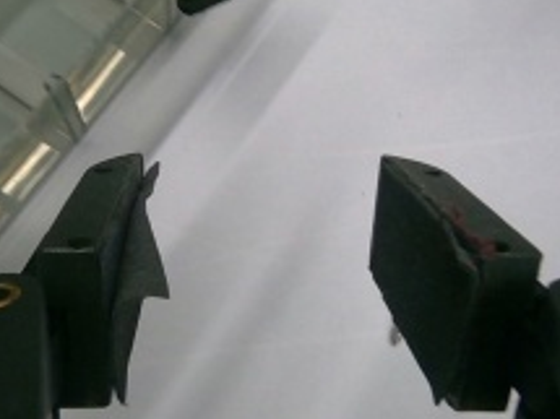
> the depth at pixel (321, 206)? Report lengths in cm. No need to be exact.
about 18 cm
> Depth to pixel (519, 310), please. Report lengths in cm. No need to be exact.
about 8 cm
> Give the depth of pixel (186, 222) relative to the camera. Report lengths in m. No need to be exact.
about 0.17 m
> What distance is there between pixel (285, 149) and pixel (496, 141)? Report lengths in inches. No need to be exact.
about 3 in
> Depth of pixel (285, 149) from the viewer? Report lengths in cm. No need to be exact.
about 19 cm
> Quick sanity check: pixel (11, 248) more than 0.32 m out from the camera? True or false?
false
